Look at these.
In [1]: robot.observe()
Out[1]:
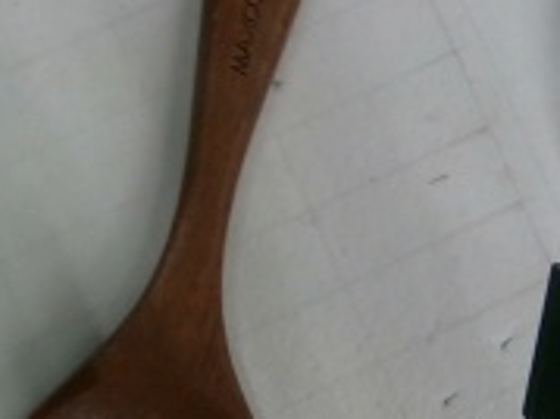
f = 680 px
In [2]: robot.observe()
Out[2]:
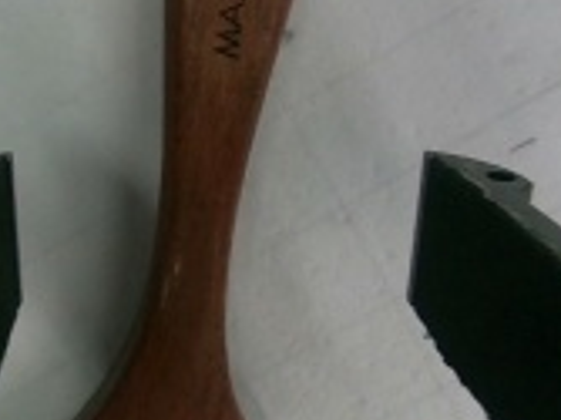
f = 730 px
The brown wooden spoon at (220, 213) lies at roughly 11 cm from the camera.
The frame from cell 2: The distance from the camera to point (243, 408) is 13 cm.
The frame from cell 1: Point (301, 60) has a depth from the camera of 17 cm.
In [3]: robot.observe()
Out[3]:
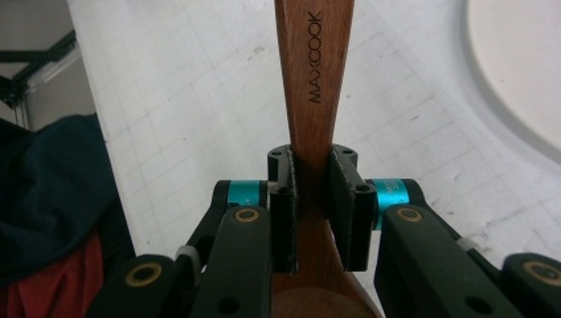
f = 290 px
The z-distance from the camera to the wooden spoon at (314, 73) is 8 cm.
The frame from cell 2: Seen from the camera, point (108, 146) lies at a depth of 11 cm.
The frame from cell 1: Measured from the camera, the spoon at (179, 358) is 14 cm away.
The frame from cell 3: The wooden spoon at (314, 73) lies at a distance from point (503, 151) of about 14 cm.
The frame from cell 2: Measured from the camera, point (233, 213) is 11 cm away.
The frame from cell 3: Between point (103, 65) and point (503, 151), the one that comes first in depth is point (503, 151).
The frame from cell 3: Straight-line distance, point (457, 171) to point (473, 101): 4 cm.
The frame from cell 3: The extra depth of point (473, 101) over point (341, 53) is 9 cm.
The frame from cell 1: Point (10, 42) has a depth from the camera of 14 cm.
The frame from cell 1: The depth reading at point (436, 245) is 17 cm.
